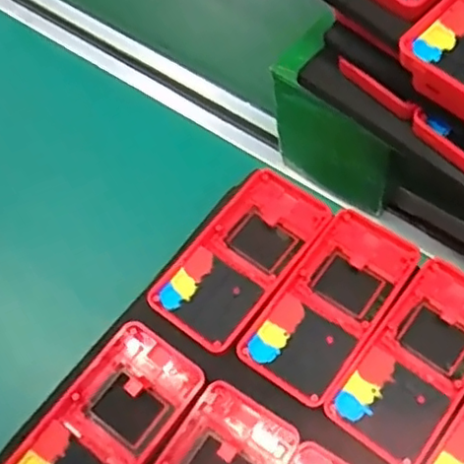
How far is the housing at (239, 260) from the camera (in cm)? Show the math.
Edge pixels: (297, 186), (182, 332)
True span ~ 11.9 cm
Span in the image = sqrt((297 - 182)**2 + (332 - 186)**2) = 186 px
Focal length ~ 640 px
Distance = focal length * true span / span in the image = 640 * 11.9 / 186 = 40.9 cm
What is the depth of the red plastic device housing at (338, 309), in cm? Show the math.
Edge pixels: (381, 226), (272, 383)
True span ~ 11.8 cm
Span in the image = sqrt((381 - 272)**2 + (383 - 226)**2) = 191 px
Distance = focal length * true span / span in the image = 640 * 11.8 / 191 = 39.5 cm
